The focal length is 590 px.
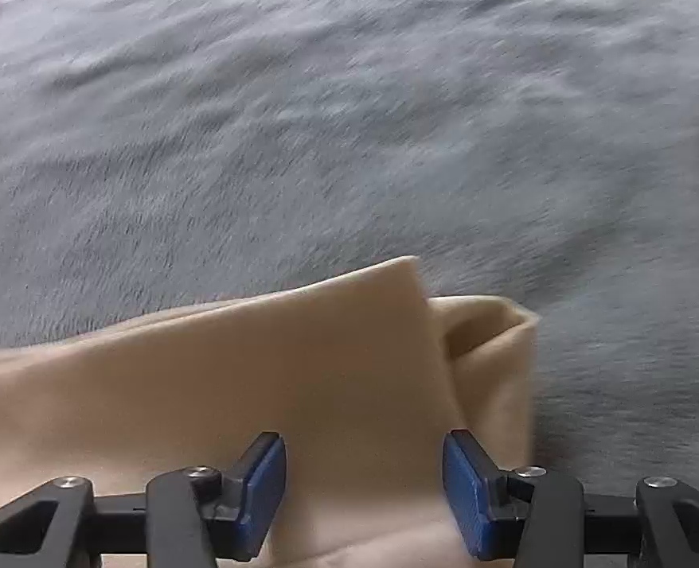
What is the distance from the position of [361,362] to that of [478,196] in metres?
0.122

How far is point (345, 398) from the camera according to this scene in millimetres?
162

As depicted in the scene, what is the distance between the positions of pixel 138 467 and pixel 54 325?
0.112 meters

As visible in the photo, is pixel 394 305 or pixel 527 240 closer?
pixel 394 305

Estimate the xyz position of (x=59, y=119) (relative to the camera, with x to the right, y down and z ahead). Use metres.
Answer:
(-0.202, -0.116, 0.368)

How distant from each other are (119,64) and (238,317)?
33.2 cm

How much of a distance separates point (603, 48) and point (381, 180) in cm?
19.2

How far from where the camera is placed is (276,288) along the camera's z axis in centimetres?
23.6

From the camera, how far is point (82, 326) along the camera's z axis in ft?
0.774

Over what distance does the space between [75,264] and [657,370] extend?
25.4 centimetres

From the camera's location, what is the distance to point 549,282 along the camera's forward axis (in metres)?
0.217

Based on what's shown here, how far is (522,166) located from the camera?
0.266 m

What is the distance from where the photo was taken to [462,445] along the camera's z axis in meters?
0.121

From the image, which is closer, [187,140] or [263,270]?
[263,270]

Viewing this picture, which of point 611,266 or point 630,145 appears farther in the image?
point 630,145

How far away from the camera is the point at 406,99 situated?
31.6cm

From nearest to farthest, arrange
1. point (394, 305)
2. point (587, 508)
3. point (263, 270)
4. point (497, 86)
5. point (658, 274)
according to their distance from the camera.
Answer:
point (587, 508), point (394, 305), point (658, 274), point (263, 270), point (497, 86)

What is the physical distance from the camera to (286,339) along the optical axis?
166 millimetres

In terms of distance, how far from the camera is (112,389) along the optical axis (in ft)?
0.560

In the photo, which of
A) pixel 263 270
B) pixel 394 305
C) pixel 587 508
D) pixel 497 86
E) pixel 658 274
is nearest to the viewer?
pixel 587 508

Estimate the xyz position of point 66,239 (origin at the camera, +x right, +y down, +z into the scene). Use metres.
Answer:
(-0.144, -0.023, 0.278)

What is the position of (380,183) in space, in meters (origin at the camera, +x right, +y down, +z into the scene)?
(0.014, -0.046, 0.271)

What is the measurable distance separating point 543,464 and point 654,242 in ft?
0.373
